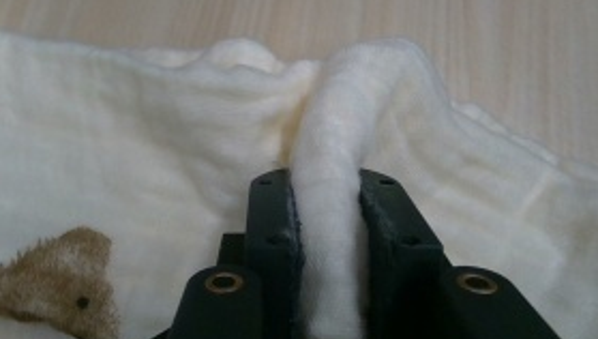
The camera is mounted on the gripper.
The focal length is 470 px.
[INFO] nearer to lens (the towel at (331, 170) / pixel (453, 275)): pixel (453, 275)
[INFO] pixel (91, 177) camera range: 10 cm
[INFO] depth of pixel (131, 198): 10 cm
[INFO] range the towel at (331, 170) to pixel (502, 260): 4 cm
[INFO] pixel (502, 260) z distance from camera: 10 cm
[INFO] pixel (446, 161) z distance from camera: 11 cm
